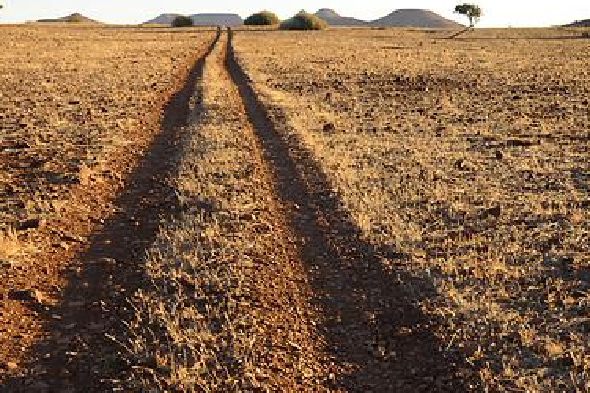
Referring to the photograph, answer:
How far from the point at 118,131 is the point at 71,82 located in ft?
36.8

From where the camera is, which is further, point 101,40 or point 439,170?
point 101,40

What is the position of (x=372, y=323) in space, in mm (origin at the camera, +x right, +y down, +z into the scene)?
(823, 1413, 7011)

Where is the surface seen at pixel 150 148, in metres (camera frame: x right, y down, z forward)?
(-3.60, -1.16, 15.31)

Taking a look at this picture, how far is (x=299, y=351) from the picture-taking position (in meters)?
6.28

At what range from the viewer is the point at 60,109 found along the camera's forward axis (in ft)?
65.4

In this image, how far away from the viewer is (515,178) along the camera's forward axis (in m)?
13.1

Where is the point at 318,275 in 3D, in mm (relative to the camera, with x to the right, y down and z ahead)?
(277, 1054, 8263)

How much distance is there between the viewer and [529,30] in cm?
8520

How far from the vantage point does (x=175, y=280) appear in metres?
7.61

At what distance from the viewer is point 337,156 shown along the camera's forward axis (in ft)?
46.3

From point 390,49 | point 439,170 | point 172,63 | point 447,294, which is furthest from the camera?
point 390,49

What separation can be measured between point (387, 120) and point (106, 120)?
8383 millimetres

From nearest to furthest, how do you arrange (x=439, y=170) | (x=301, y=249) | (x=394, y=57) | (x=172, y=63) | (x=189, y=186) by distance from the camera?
(x=301, y=249), (x=189, y=186), (x=439, y=170), (x=172, y=63), (x=394, y=57)

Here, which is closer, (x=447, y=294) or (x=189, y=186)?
(x=447, y=294)

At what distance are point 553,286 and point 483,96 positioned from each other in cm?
1843

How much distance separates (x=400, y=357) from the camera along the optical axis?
6361mm

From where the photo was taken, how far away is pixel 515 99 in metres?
24.5

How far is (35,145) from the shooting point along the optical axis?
14753mm

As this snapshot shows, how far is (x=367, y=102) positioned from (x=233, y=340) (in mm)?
17994

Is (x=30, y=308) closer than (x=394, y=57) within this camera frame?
Yes

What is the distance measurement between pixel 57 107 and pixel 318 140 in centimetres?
954

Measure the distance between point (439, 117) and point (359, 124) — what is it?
131 inches
